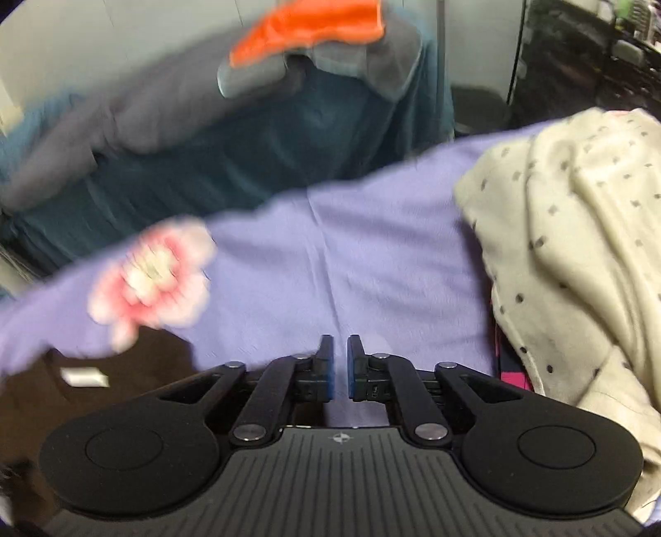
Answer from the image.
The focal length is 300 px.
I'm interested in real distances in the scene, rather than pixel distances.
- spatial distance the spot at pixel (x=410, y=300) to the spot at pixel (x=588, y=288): 12.2 centimetres
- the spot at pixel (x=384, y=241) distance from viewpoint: 23.4 centimetres
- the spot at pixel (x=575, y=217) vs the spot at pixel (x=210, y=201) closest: the spot at pixel (x=575, y=217)
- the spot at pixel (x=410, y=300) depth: 20.6 centimetres
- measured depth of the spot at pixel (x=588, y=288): 9.9 centimetres
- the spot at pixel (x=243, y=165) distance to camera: 56.5 centimetres
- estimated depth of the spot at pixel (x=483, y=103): 76.1 centimetres
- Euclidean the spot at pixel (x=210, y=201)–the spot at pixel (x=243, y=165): 14.6 centimetres
